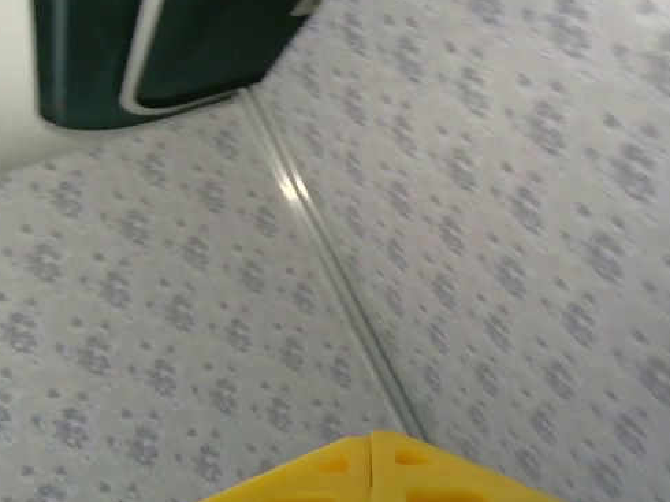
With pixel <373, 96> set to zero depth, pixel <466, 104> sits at -0.102 metres.
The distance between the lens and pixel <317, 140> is 0.765 metres.
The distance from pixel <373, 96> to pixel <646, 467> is 0.506 metres.
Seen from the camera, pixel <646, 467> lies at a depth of 0.534 metres.
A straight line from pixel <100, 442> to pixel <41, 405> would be 0.081 metres long.
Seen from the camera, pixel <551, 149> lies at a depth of 0.478 metres.
